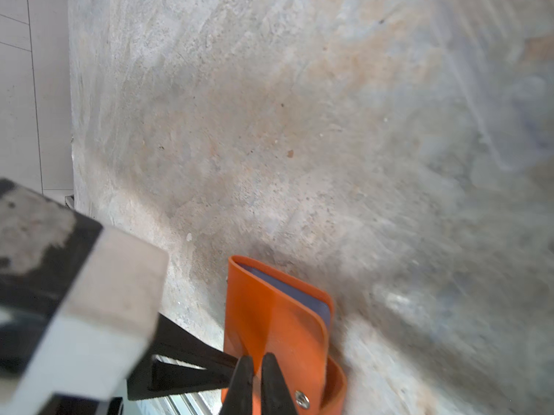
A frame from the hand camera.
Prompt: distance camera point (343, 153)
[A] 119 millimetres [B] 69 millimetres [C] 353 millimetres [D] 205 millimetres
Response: A

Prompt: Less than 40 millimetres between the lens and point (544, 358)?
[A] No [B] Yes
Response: A

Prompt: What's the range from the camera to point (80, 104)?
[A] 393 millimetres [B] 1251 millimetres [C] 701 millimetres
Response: A

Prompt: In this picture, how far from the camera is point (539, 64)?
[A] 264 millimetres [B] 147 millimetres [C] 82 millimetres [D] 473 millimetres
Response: C

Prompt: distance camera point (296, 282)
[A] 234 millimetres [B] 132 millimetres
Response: B

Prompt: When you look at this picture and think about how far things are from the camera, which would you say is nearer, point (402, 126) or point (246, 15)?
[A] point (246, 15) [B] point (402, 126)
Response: B

